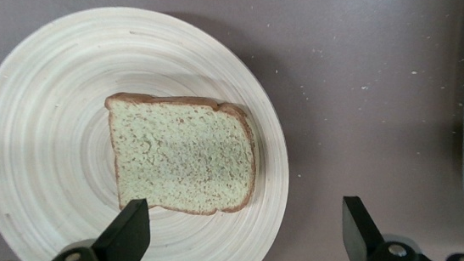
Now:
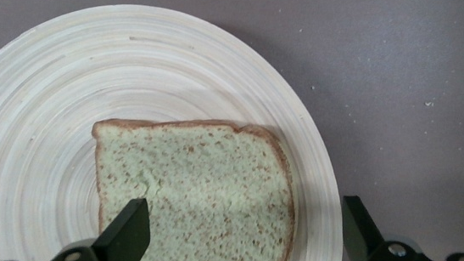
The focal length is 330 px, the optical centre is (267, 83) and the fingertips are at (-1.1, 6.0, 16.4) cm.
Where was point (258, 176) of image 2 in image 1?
[231, 142]
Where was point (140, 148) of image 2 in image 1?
[143, 118]
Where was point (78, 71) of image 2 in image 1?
[89, 56]
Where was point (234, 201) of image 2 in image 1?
[213, 157]
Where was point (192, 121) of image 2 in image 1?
[181, 99]
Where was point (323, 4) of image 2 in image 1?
[287, 4]
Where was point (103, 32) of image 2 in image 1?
[107, 27]
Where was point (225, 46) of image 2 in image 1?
[206, 44]
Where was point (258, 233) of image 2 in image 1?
[230, 179]
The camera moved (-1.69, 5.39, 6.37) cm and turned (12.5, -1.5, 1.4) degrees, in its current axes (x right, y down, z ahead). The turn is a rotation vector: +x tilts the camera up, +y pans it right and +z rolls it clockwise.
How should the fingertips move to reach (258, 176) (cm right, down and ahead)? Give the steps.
Same point in image 1: (231, 142)
Lens distortion: small
Without the rotation = (231, 142) rotated by (-12.5, 1.5, -1.4) degrees = (240, 221)
Parallax in y = 221 - 176 = 45 px
Pixels from centre = 221 - 83 = 138 px
Depth = (focal length · move down - pixels from centre · move ahead) / parallax = (330 · 5.39 - 138 · 6.37) / 45 = (1778.7 - 879.06) / 45 = 899.64 / 45 = 20.0 cm
Right of the camera = (x - centre x) · depth / focal length = (258 - 267) · 20.0 / 330 = -0.5 cm
Down from the camera = (y - centre y) · depth / focal length = (176 - 83) · 20.0 / 330 = 5.6 cm
Offset = (right, down, depth) - fingertips = (-0.5, 5.6, 20.0) - (-1.1, 6.0, 16.4) = (0.6, -0.4, 3.6) cm
Is that point where the fingertips would close? no
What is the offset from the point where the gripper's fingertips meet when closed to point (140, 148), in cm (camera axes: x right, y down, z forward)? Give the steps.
Same point in image 1: (143, 118)
Lens distortion: small
Without the rotation = (143, 118) rotated by (-12.5, 1.5, -1.4) degrees = (149, 196)
Parallax in y = 196 - 148 = 48 px
Pixels from centre = 196 - 83 = 113 px
Depth = (focal length · move down - pixels from centre · move ahead) / parallax = (330 · 5.39 - 113 · 6.37) / 48 = (1778.7 - 719.81) / 48 = 1058.89 / 48 = 22.1 cm
Right of the camera = (x - centre x) · depth / focal length = (140 - 267) · 22.1 / 330 = -8.5 cm
Down from the camera = (y - centre y) · depth / focal length = (148 - 83) · 22.1 / 330 = 4.4 cm
Offset = (right, down, depth) - fingertips = (-8.5, 4.4, 22.1) - (-1.1, 6.0, 16.4) = (-7.4, -1.6, 5.7) cm
Is that point where the fingertips would close? no
